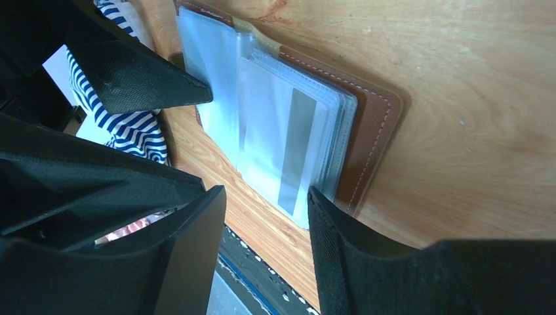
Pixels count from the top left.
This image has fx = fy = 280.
[INFO] camera range to point (206, 170): 28.6 cm
[INFO] line length point (319, 144) to point (77, 80): 28.4 cm
[INFO] deeper object, point (210, 275) vs point (216, 71): point (216, 71)
